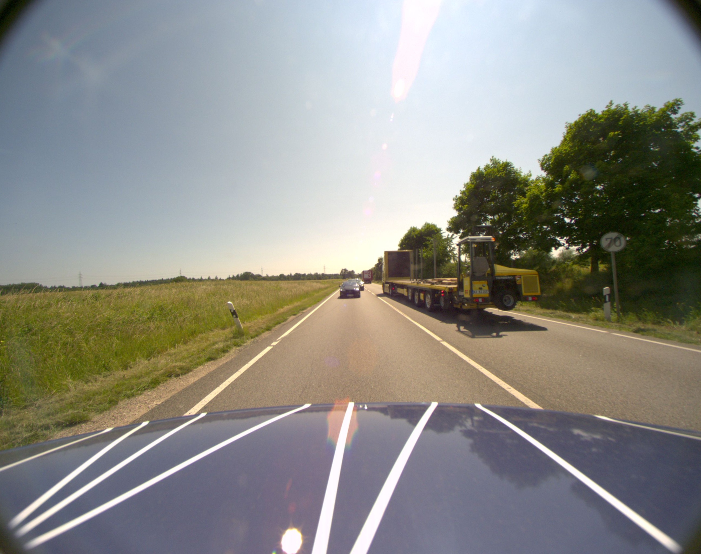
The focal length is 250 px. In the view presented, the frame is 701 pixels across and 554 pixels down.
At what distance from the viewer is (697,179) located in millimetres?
11175

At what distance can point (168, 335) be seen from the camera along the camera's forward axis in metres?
7.22

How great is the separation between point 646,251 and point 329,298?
17.6 m

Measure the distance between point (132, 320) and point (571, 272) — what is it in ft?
73.8

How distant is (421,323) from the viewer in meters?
8.67

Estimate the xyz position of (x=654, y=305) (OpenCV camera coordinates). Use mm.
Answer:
(11244, 966, 9156)

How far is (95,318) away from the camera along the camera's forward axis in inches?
287

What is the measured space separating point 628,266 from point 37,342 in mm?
18737

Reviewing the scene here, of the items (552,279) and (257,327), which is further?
(257,327)

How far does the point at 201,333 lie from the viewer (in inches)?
307

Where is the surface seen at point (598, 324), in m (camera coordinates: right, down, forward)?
(7.30, 1.32, 7.29)

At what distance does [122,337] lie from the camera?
6.45 m

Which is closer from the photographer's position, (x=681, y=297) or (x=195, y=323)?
(x=195, y=323)

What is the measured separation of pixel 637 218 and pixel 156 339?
58.7 feet

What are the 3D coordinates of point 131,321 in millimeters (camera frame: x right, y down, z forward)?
(-6854, 1289, 7636)

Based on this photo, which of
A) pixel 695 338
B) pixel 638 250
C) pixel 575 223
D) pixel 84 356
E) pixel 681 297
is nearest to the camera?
pixel 84 356

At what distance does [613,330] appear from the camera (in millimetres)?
6620

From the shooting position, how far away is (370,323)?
899 centimetres

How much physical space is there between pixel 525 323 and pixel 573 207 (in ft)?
27.4

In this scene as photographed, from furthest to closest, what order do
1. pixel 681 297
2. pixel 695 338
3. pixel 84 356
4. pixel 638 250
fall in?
pixel 638 250
pixel 681 297
pixel 695 338
pixel 84 356

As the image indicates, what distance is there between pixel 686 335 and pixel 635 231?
252 inches

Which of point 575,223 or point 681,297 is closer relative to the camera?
point 681,297

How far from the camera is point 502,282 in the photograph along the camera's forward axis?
6.32m
